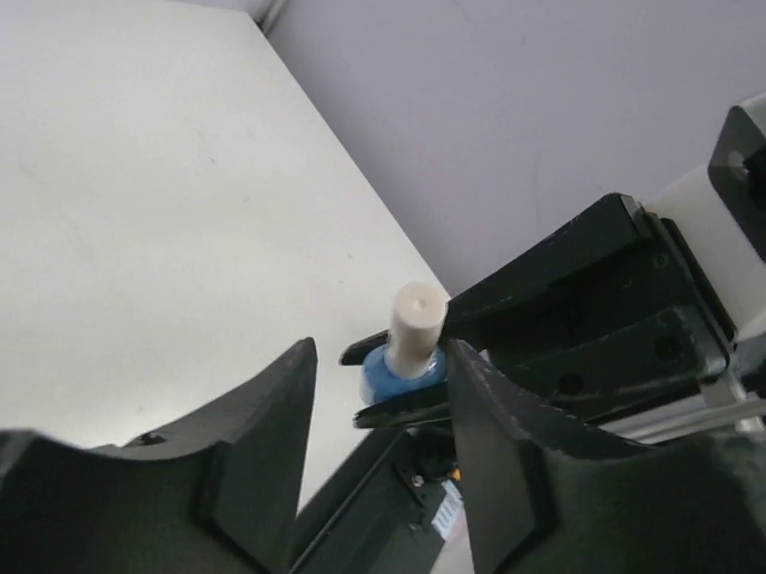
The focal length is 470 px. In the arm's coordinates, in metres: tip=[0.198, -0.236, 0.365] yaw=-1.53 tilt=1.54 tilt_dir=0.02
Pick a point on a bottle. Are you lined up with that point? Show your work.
Bottle: pixel (411, 364)
Going straight down, the gripper lands at: (380, 348)
Gap right in the image ≈ 0.015 m
Gap up in the image ≈ 0.000 m
Image right, in the arm's axes = (cos(yaw), sin(yaw)) = (cos(-1.53), sin(-1.53)) = (0.041, -0.999)
Image up, in the arm's axes = (-sin(yaw), cos(yaw)) = (0.999, 0.041)
Move = gap right × image right + gap up × image up = 0.015 × (0.041, -0.999) + 0.000 × (0.999, 0.041) = (0.001, -0.015) m
Goal = tip + move = (0.198, -0.236) + (0.001, -0.015) = (0.199, -0.251) m
Distance to move = √(0.001² + (-0.015)²) = 0.015 m
Lined up (within 0.02 m)? 0.015 < 0.02, so yes
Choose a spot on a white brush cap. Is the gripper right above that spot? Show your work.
White brush cap: pixel (419, 313)
Going straight down, the gripper lands at: (380, 348)
Gap right in the image ≈ -0.003 m
Gap up in the image ≈ 0.000 m
Image right, in the arm's axes = (cos(yaw), sin(yaw)) = (cos(-1.53), sin(-1.53)) = (0.041, -0.999)
Image up, in the arm's axes = (-sin(yaw), cos(yaw)) = (0.999, 0.041)
Move = gap right × image right + gap up × image up = -0.003 × (0.041, -0.999) + 0.000 × (0.999, 0.041) = (0.000, 0.003) m
Goal = tip + move = (0.198, -0.236) + (0.000, 0.003) = (0.198, -0.233) m
Distance to move = √(0.000² + 0.003²) = 0.003 m
Lined up (within 0.02 m)? 0.003 < 0.02, so yes
